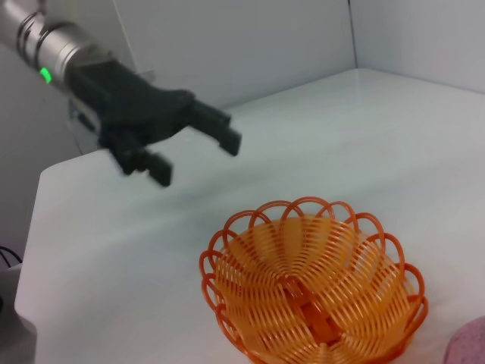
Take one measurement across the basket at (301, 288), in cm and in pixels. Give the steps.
Physical size ~ 13.4 cm
Opposite edges: (202, 280), (423, 280)
Size in pixels = 423 - 202 = 221 px
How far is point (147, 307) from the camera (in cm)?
35.9
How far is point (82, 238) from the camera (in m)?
0.492
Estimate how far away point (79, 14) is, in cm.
100.1
